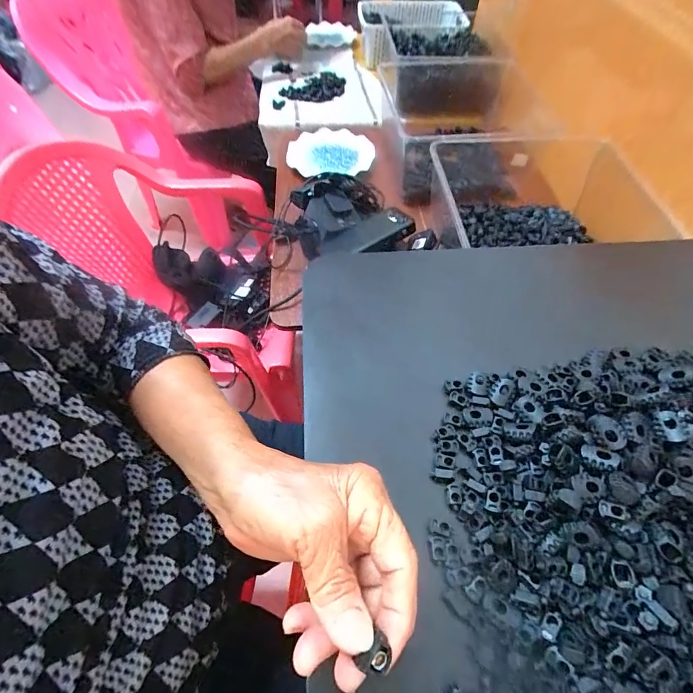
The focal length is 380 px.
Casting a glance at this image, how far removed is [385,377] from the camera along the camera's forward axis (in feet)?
1.949

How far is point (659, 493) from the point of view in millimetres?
229

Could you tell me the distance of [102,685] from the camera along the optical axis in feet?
0.712

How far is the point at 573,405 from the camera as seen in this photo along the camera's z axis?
0.272 m

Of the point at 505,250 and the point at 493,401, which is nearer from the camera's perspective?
the point at 493,401

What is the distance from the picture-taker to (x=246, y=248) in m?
1.035

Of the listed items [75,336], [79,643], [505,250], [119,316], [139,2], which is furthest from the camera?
[139,2]

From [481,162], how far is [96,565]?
0.787 meters

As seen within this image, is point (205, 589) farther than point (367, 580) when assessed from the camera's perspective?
Yes

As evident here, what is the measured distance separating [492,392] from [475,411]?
0.022 metres

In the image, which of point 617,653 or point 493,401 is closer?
point 617,653

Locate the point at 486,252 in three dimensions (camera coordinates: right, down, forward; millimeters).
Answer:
(147, -99, 400)

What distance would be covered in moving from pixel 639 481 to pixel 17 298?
1.275 ft

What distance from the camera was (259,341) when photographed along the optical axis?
86.0cm

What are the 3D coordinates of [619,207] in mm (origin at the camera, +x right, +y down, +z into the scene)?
(550, -280, 769)

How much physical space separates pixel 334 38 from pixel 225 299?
107.2 cm

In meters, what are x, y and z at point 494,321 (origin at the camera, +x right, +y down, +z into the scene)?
(0.182, -0.031, 0.468)

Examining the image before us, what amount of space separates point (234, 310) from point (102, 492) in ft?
2.119

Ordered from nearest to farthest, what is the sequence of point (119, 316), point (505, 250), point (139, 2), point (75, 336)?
point (75, 336), point (119, 316), point (505, 250), point (139, 2)

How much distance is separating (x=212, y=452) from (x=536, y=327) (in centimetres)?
40.1

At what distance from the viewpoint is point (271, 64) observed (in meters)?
1.185

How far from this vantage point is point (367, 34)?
1207mm

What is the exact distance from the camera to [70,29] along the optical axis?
115.4 centimetres
